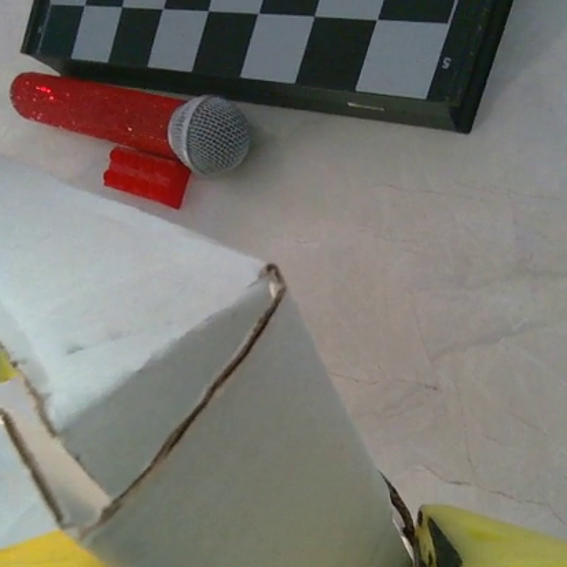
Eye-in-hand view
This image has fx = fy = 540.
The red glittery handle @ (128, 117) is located three hundred fifty-six millimetres from the end effector's fingertips.
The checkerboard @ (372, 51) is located two hundred eighty-two millimetres from the end effector's fingertips.
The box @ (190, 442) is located forty-seven millimetres from the end effector's fingertips.
